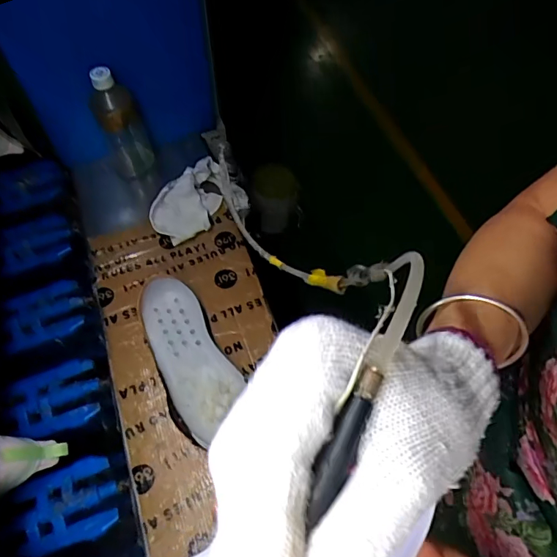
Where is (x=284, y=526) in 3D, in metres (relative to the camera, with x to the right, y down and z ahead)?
(0.002, 0.076, 0.139)

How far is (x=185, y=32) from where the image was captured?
0.614 meters

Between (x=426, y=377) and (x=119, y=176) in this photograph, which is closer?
(x=426, y=377)

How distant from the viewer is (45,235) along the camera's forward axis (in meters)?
0.713

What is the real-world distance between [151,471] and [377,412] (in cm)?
45.4

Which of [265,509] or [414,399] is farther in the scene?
[414,399]

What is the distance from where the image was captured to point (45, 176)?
29.52 inches

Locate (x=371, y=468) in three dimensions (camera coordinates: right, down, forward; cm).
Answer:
(3.2, 6.6, 15.6)

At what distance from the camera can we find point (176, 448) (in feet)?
1.809

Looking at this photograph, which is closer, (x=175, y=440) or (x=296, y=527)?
(x=296, y=527)

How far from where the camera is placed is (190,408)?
21.83 inches

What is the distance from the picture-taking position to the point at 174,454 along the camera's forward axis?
21.60 inches

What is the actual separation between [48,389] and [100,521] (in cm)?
18.4

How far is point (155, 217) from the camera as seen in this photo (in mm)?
691

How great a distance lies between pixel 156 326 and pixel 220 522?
1.519 feet

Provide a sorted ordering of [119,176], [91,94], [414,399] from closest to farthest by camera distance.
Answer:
[414,399]
[91,94]
[119,176]

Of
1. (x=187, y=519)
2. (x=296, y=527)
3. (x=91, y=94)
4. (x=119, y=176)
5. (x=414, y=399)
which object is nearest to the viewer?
(x=296, y=527)

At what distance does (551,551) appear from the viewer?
0.297 metres

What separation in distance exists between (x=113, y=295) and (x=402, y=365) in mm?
544

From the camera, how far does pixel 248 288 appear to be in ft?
2.162

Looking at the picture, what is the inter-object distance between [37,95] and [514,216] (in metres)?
0.610

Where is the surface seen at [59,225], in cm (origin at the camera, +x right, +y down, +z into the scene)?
(-35.4, -8.6, 73.3)

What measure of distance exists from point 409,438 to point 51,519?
542 millimetres
